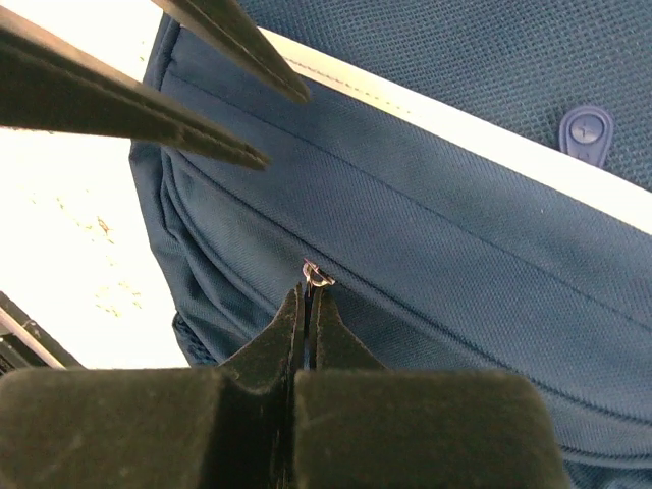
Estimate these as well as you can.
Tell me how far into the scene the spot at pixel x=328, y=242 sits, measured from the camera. 13.3 cm.
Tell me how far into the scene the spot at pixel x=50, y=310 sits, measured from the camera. 29.5 cm.
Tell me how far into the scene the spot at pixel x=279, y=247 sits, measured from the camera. 14.6 cm.
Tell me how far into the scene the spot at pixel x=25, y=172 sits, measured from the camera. 28.7 cm.
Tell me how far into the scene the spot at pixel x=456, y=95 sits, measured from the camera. 10.8 cm.
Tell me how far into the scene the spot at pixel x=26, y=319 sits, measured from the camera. 30.3 cm.
